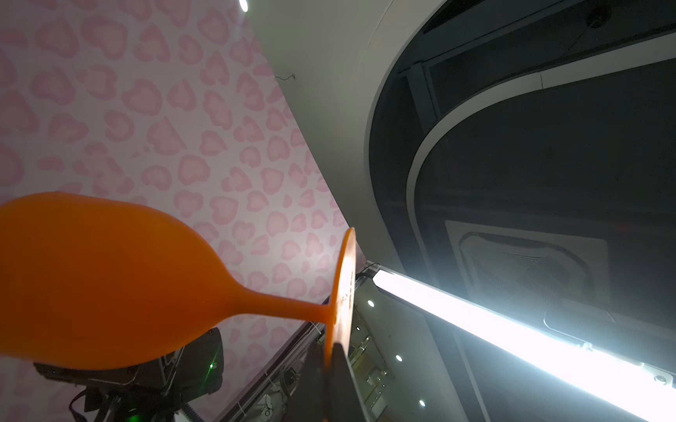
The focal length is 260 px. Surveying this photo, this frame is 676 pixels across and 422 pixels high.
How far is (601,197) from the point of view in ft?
5.284

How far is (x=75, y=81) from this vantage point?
1.557 ft

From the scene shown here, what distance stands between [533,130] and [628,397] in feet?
5.776

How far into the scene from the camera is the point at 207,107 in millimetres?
621

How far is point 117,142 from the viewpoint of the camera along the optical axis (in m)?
0.523

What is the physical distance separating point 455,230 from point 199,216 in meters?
2.086

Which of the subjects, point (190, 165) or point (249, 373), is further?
point (249, 373)

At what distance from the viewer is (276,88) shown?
28.44 inches

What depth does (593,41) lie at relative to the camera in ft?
5.426

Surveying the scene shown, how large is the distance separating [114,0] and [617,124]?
87.08 inches

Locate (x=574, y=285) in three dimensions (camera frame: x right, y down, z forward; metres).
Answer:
(1.519, 0.449, 1.773)

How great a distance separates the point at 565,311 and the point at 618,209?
1543 millimetres

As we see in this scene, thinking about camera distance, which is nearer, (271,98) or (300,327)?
(271,98)

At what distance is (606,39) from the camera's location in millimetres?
1619

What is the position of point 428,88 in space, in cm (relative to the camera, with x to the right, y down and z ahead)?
(70.3, -90.6, 209.2)

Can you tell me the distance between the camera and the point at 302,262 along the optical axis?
0.819 m

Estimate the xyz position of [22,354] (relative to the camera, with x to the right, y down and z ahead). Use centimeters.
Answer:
(-10.5, 4.5, 8.1)

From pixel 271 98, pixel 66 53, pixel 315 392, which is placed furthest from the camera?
pixel 271 98

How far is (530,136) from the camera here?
181.0cm

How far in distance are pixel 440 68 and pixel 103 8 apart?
6.947 feet

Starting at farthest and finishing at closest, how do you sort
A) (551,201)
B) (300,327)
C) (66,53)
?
1. (551,201)
2. (300,327)
3. (66,53)

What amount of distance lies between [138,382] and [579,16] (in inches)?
93.16

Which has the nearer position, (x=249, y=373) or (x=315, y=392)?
(x=315, y=392)
